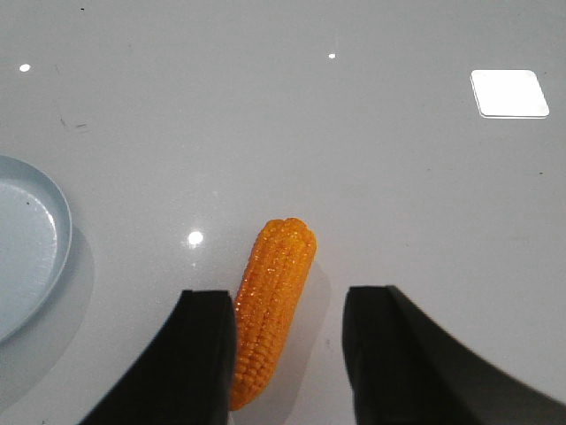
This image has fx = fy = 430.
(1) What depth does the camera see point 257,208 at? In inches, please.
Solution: Approximately 15.4 inches
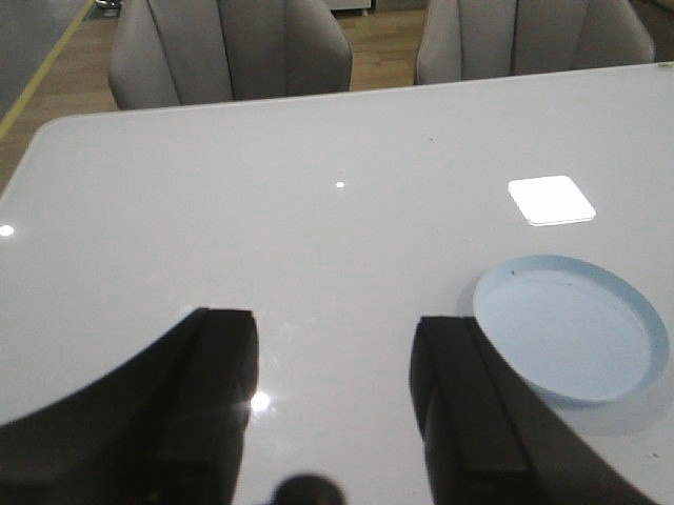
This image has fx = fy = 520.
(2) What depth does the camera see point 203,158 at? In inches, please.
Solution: Approximately 30.8 inches
